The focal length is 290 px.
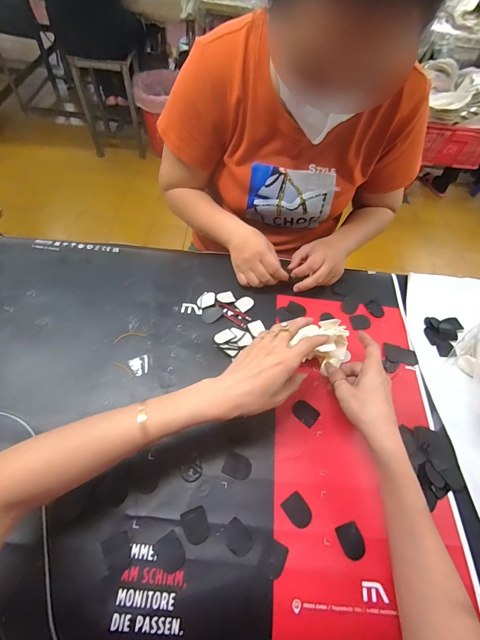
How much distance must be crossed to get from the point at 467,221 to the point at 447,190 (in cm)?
23.5

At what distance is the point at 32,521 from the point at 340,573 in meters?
0.342

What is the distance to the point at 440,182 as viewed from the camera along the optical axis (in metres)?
1.863

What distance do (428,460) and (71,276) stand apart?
0.600 m

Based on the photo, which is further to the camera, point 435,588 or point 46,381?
point 46,381

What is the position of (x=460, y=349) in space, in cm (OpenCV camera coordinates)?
(35.5, 4.8, 47.3)

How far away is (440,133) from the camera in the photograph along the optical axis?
4.179ft

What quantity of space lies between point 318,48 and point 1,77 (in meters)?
2.112

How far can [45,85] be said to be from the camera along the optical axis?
180.8 cm

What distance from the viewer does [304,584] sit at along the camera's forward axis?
315 millimetres

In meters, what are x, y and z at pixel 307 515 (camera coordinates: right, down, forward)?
(0.080, 0.232, 0.349)

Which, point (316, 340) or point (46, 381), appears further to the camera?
point (46, 381)

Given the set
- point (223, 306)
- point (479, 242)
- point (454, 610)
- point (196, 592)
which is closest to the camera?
point (454, 610)

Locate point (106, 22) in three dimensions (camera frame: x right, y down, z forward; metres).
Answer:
(-0.601, -1.340, 1.323)

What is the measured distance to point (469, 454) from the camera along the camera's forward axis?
0.417 meters

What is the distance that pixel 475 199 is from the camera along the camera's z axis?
185.5 cm

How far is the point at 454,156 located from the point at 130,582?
1.822m

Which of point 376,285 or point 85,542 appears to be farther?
point 376,285

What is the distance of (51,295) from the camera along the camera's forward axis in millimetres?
476

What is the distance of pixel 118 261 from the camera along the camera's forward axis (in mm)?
520

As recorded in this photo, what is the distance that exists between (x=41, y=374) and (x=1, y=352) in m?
0.072

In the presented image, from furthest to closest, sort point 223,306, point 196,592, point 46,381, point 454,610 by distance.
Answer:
1. point 223,306
2. point 46,381
3. point 196,592
4. point 454,610

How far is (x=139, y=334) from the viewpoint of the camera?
453 millimetres
